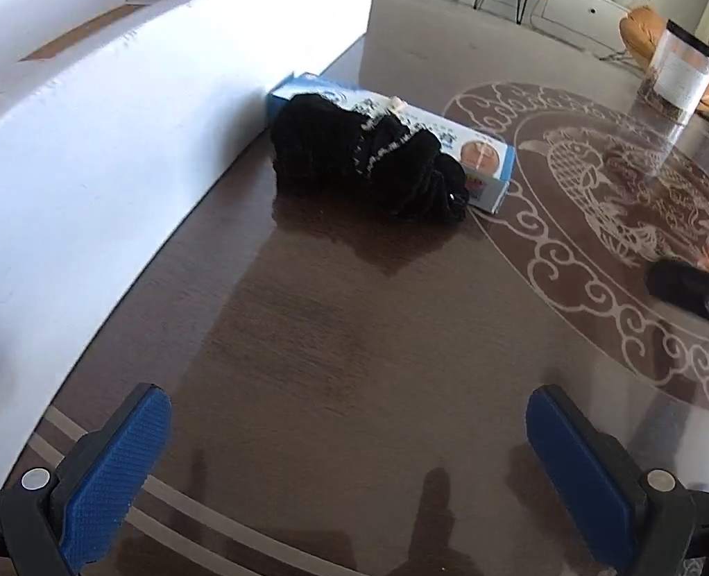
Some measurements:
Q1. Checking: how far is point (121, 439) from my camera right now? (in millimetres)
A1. 86 millimetres

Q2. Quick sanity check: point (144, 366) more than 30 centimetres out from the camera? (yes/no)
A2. No

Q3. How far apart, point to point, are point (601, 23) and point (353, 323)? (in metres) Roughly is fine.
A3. 3.05 metres

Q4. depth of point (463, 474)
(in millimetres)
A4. 153 millimetres

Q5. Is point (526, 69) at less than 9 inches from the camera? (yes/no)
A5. No

